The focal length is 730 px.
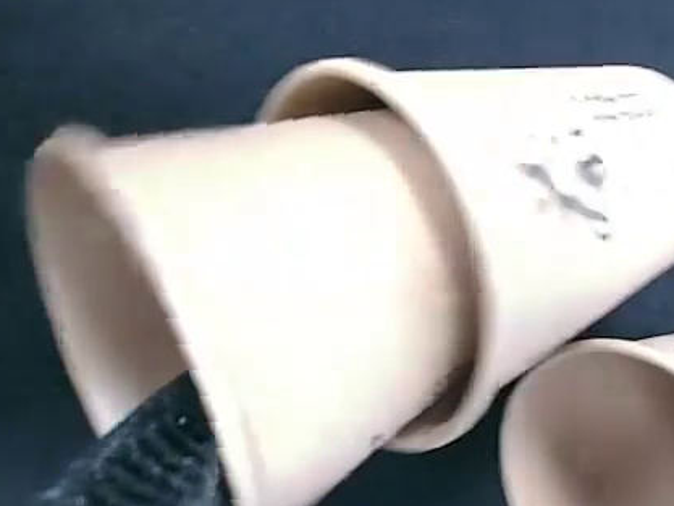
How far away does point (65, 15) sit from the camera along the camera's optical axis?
0.18m

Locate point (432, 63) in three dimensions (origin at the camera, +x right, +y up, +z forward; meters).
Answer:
(0.030, 0.059, 0.228)

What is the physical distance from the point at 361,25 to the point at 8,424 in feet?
0.47

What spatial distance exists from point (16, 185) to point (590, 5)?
20.1 centimetres

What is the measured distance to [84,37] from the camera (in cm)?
18.2

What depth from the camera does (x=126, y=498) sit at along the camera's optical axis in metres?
0.09

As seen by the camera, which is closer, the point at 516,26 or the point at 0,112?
the point at 0,112

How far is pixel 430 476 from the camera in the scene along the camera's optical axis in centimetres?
20.6

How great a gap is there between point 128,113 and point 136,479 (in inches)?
4.41

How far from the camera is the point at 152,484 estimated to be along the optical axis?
3.75 inches

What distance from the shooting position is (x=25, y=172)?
6.71 inches

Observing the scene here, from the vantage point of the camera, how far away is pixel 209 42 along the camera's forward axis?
0.20 meters

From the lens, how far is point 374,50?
0.22 metres

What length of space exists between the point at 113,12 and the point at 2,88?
34 millimetres

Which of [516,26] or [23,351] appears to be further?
[516,26]

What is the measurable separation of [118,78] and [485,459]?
5.75 inches

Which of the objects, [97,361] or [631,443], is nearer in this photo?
[97,361]

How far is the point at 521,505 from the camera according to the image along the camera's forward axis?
0.21 metres

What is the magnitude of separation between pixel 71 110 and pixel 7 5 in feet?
0.09

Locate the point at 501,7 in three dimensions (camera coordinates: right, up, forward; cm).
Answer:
(5.4, 8.1, 24.3)

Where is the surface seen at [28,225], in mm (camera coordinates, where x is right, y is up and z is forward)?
(-71, 6, 169)
